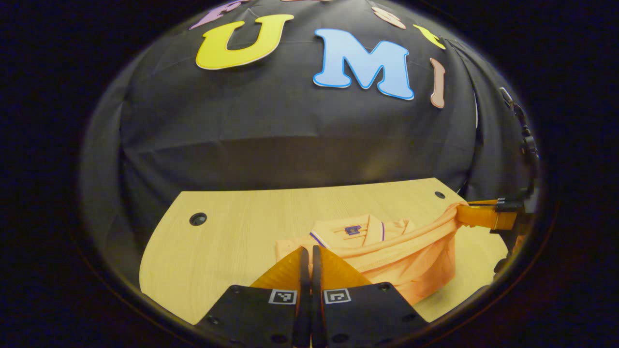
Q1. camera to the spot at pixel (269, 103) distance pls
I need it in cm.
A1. 39.0 centimetres

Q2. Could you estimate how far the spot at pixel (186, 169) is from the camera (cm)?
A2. 43.5 centimetres

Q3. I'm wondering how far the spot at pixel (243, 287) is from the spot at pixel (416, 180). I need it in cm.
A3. 75.3 centimetres

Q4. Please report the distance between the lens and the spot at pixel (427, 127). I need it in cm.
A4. 48.3 centimetres

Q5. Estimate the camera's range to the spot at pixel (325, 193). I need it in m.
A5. 0.488 metres

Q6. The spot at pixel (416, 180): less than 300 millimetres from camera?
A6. nope

